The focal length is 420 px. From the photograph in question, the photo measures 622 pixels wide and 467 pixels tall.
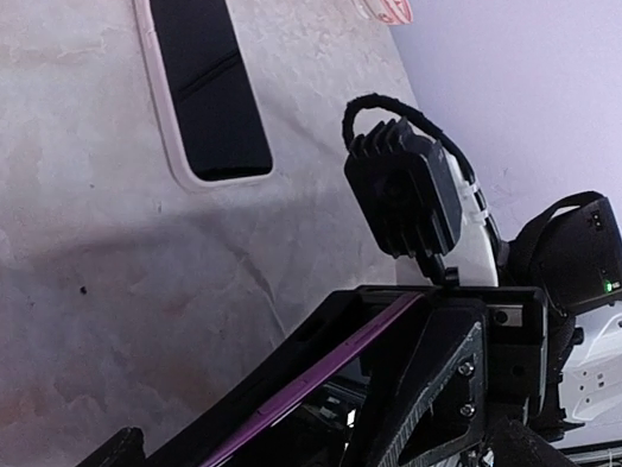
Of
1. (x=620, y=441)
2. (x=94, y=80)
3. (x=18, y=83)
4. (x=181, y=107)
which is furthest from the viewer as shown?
(x=620, y=441)

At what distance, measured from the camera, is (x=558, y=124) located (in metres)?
0.61

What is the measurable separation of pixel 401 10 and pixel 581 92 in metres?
0.33

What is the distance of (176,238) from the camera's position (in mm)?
196

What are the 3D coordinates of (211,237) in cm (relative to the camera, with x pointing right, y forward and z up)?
(-5.2, 21.7, -0.2)

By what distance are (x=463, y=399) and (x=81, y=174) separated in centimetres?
18.6

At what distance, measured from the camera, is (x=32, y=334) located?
12.6cm

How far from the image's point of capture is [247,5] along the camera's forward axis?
0.30 m

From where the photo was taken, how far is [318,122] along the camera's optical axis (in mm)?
349

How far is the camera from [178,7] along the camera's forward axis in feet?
0.70

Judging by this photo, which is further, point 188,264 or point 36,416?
point 188,264

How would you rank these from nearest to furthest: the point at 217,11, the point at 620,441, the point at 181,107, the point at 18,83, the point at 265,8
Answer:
1. the point at 18,83
2. the point at 181,107
3. the point at 217,11
4. the point at 265,8
5. the point at 620,441

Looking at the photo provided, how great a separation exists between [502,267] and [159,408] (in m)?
0.19

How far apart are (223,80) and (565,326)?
9.87 inches

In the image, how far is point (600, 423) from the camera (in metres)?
0.61

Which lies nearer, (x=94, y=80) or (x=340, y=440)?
(x=340, y=440)

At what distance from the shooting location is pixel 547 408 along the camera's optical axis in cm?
45.6

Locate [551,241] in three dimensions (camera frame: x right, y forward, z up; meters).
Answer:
(0.138, 0.215, -0.004)

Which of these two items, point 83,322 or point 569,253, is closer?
point 83,322

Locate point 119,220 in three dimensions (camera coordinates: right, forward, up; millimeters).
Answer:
(-84, 171, 6)

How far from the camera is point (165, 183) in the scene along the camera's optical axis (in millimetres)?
199

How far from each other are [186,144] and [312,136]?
5.92 inches

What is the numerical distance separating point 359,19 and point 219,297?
0.47m
